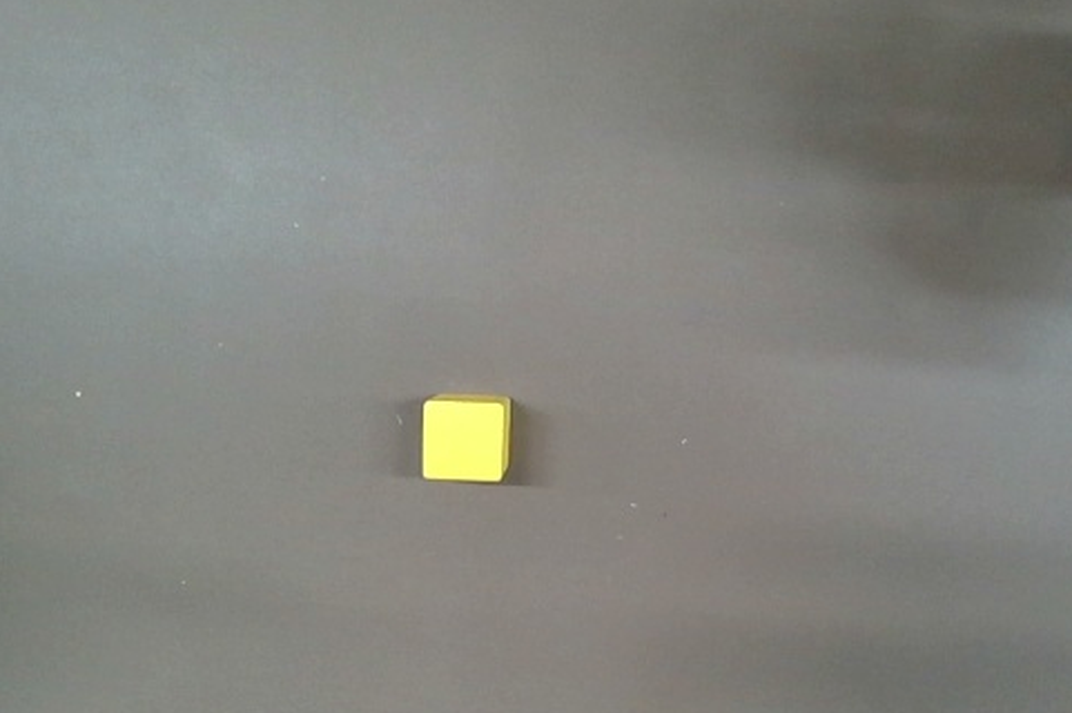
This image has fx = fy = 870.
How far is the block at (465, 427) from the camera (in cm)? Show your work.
True size ≈ 5.2 cm
Edge pixels: (465, 395), (465, 480)
Size in pixels = 480 − 395 = 85 px
Distance from the camera = focal length × true size / size in pixels = 870 × 5.2 / 85 = 53.2 cm
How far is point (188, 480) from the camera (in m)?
0.59
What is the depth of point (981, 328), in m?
0.56
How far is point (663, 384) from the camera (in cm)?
57.4
